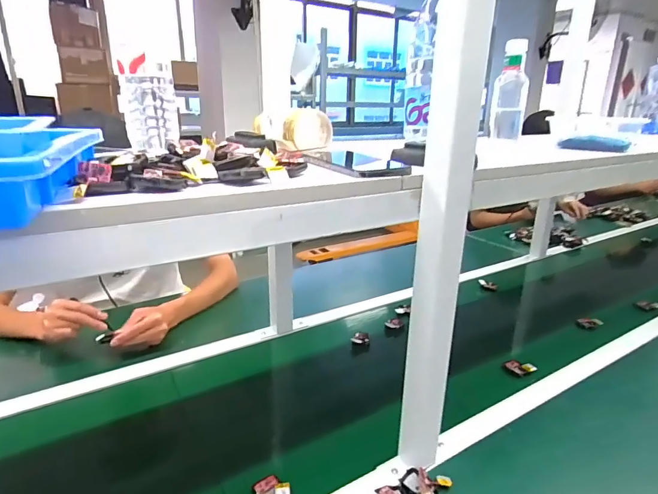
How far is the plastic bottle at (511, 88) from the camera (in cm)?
88.3
